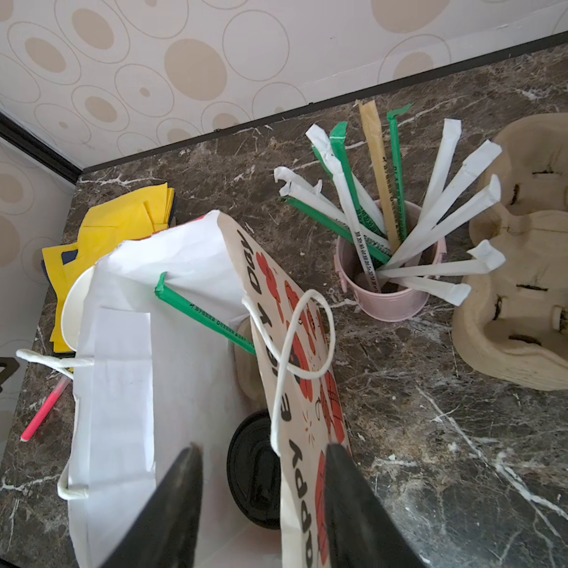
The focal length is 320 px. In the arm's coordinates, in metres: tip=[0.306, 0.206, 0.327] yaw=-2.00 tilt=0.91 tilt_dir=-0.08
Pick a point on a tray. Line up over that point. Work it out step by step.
Tray: at (243, 361)
Going straight down, the gripper lands at: (376, 429)
Error right in the picture ≈ -0.147 m
Error up in the picture ≈ 0.072 m
Picture right, in the arm's axes = (cos(yaw), sin(yaw)) = (cos(-2.00), sin(-2.00)) = (-0.416, -0.909)
Picture up, in the arm's axes = (-sin(yaw), cos(yaw)) = (0.909, -0.416)
Move = error right × picture right + error up × picture up = -0.147 × (-0.416, -0.909) + 0.072 × (0.909, -0.416) = (0.127, 0.104) m
Target = tip + move = (0.306, 0.206) + (0.127, 0.104) = (0.433, 0.310) m
Length of the move = √(0.127² + 0.104²) = 0.164 m
Lined up already (within 0.02 m)? 0.164 ≥ 0.02, so no
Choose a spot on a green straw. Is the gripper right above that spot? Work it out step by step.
Green straw: at (201, 317)
Going straight down, the gripper lands at: (376, 429)
Error right in the picture ≈ -0.132 m
Error up in the picture ≈ 0.095 m
Picture right, in the arm's axes = (cos(yaw), sin(yaw)) = (cos(-2.00), sin(-2.00)) = (-0.416, -0.909)
Picture up, in the arm's axes = (-sin(yaw), cos(yaw)) = (0.909, -0.416)
Move = error right × picture right + error up × picture up = -0.132 × (-0.416, -0.909) + 0.095 × (0.909, -0.416) = (0.141, 0.080) m
Target = tip + move = (0.306, 0.206) + (0.141, 0.080) = (0.447, 0.286) m
Length of the move = √(0.141² + 0.080²) = 0.162 m
Lined up (within 0.02 m)? 0.162 ≥ 0.02, so no
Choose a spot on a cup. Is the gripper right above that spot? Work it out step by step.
Cup: at (251, 471)
Going straight down, the gripper lands at: (376, 429)
Error right in the picture ≈ -0.094 m
Error up in the picture ≈ -0.030 m
Picture right, in the arm's axes = (cos(yaw), sin(yaw)) = (cos(-2.00), sin(-2.00)) = (-0.416, -0.909)
Picture up, in the arm's axes = (-sin(yaw), cos(yaw)) = (0.909, -0.416)
Move = error right × picture right + error up × picture up = -0.094 × (-0.416, -0.909) + (-0.030) × (0.909, -0.416) = (0.012, 0.098) m
Target = tip + move = (0.306, 0.206) + (0.012, 0.098) = (0.318, 0.304) m
Length of the move = √(0.012² + 0.098²) = 0.099 m
Lined up (within 0.02 m)? 0.099 ≥ 0.02, so no
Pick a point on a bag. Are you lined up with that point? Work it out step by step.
Bag: at (123, 374)
Going straight down, the gripper lands at: (376, 429)
Error right in the picture ≈ -0.149 m
Error up in the picture ≈ 0.039 m
Picture right, in the arm's axes = (cos(yaw), sin(yaw)) = (cos(-2.00), sin(-2.00)) = (-0.416, -0.909)
Picture up, in the arm's axes = (-sin(yaw), cos(yaw)) = (0.909, -0.416)
Move = error right × picture right + error up × picture up = -0.149 × (-0.416, -0.909) + 0.039 × (0.909, -0.416) = (0.097, 0.119) m
Target = tip + move = (0.306, 0.206) + (0.097, 0.119) = (0.403, 0.325) m
Length of the move = √(0.097² + 0.119²) = 0.154 m
Lined up (within 0.02 m)? 0.154 ≥ 0.02, so no
